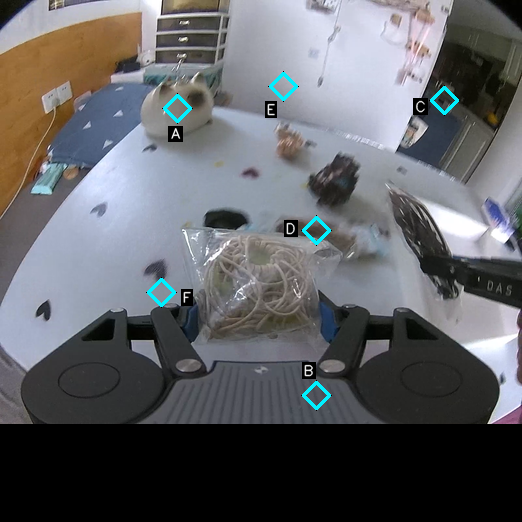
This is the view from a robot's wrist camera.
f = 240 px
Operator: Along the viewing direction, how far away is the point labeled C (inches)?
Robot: approximately 74.7 in
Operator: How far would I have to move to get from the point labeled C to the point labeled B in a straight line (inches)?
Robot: approximately 129.6 in
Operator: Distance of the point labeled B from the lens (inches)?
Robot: approximately 1.9 in
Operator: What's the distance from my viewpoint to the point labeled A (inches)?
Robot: approximately 16.9 in
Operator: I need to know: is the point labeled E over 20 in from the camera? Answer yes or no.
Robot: yes
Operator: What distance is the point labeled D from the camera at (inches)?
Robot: approximately 13.1 in
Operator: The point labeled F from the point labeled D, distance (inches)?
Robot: approximately 8.6 in
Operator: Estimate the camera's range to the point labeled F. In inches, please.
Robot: approximately 10.5 in
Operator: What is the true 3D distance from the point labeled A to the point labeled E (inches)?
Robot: approximately 39.6 in
